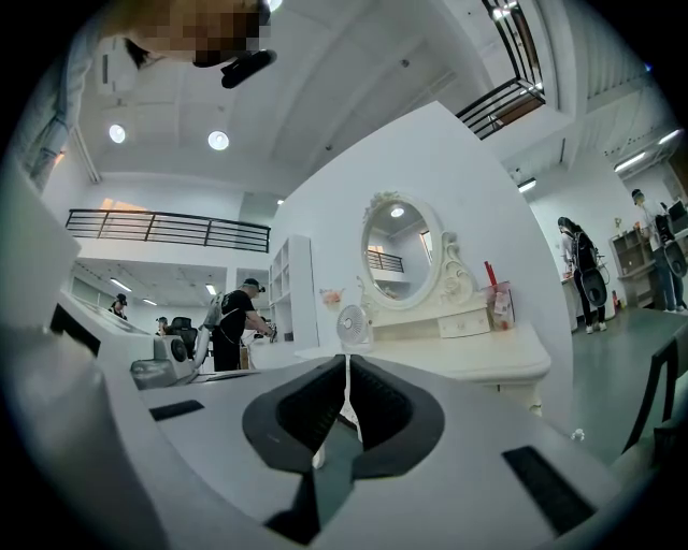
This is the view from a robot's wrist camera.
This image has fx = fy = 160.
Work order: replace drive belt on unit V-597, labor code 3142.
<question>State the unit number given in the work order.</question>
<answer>V-597</answer>
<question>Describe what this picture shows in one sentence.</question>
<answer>A fisheye view past a gripper's dark jaws shows a bright, white-walled room with a cream vanity table, an upper level with black railings, and several people standing at work areas.</answer>
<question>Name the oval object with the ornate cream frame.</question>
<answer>A mirror</answer>
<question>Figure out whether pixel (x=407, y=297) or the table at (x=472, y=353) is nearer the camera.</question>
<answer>the table at (x=472, y=353)</answer>
